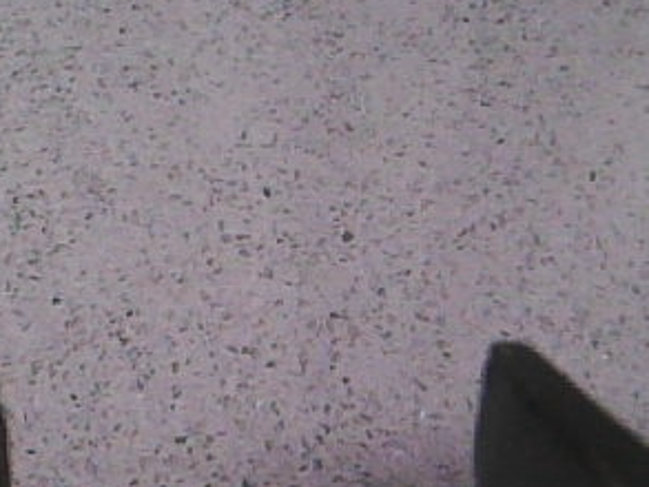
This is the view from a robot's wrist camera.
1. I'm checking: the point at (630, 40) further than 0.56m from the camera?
no
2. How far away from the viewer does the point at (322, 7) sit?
0.345m
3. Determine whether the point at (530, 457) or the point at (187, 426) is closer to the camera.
the point at (530, 457)
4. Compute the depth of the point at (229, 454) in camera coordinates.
0.278m
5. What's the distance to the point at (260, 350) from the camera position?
0.291m
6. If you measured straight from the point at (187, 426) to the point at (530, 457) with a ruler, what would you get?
0.190m
